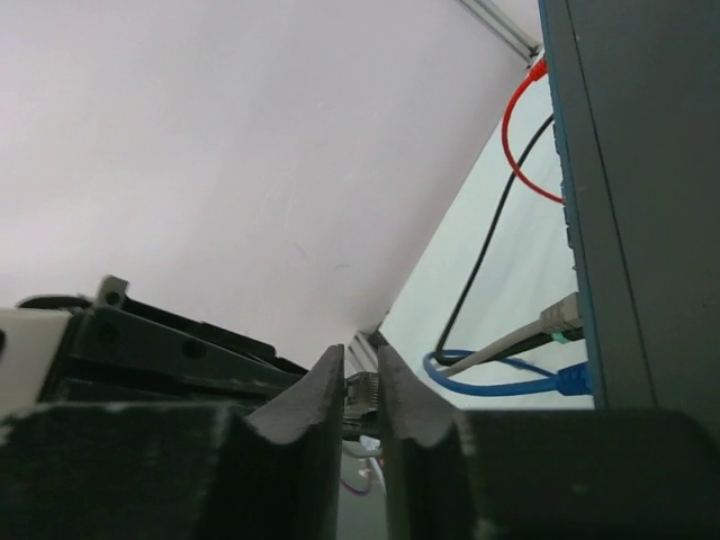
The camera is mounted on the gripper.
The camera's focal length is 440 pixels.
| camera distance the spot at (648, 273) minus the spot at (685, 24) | -36 mm |
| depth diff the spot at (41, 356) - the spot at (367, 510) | -543 mm |
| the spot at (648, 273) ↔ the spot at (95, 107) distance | 854 mm |
